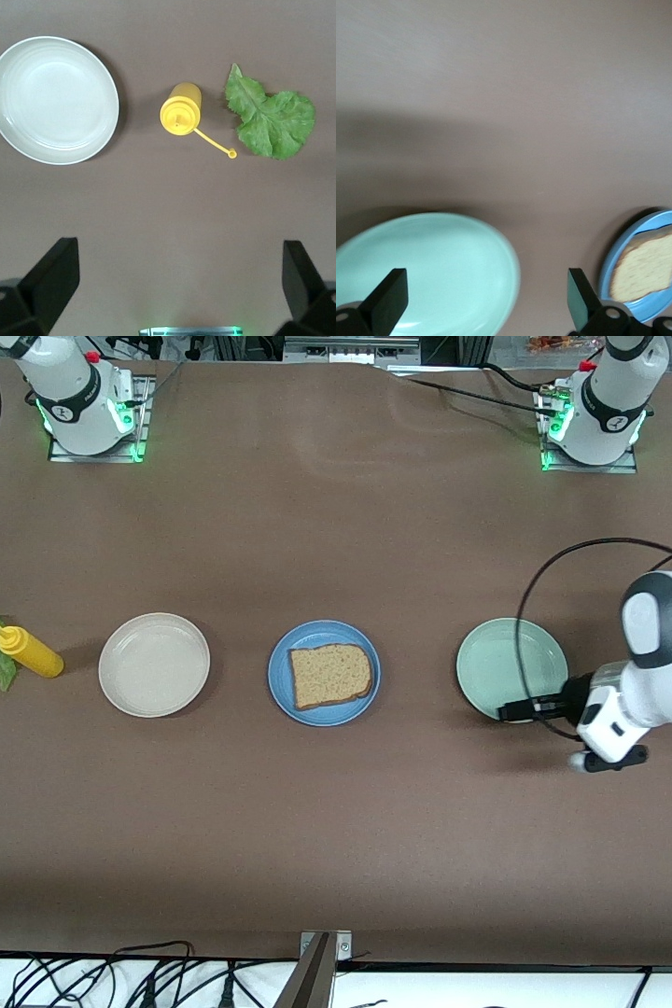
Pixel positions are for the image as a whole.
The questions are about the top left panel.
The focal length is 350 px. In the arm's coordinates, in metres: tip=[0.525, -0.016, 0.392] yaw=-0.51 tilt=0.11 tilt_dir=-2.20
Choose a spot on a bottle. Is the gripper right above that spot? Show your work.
Bottle: pixel (181, 110)
Spot straight below the gripper: (197, 124)
Offset right in the image ≈ -0.018 m
Offset up in the image ≈ 0.020 m
Image right, in the arm's axes = (cos(yaw), sin(yaw)) = (cos(-0.51), sin(-0.51)) = (0.873, -0.488)
Image up, in the arm's axes = (-sin(yaw), cos(yaw)) = (0.488, 0.873)
Move = offset right × image right + offset up × image up = -0.018 × (0.873, -0.488) + 0.020 × (0.488, 0.873) = (-0.006, 0.026) m
Target = tip + move = (0.525, -0.016) + (-0.006, 0.026) = (0.519, 0.010) m
Distance to move = √((-0.006)² + 0.026²) = 0.027 m
Lined up (within 0.02 m)? 0.027 ≥ 0.02, so no
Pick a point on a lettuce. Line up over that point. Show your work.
Lettuce: pixel (270, 115)
Spot straight below the gripper: (197, 124)
Offset right in the image ≈ 0.108 m
Offset up in the image ≈ -0.016 m, ignoring height (the point only appears above the landing spot because of the viewpoint)
Image right, in the arm's axes = (cos(yaw), sin(yaw)) = (cos(-0.51), sin(-0.51)) = (0.873, -0.488)
Image up, in the arm's axes = (-sin(yaw), cos(yaw)) = (0.488, 0.873)
Move = offset right × image right + offset up × image up = 0.108 × (0.873, -0.488) + (-0.016) × (0.488, 0.873) = (0.086, -0.067) m
Target = tip + move = (0.525, -0.016) + (0.086, -0.067) = (0.611, -0.083) m
Distance to move = √(0.086² + (-0.067)²) = 0.109 m
Lined up to begin with (within 0.02 m)? 0.109 ≥ 0.02, so no
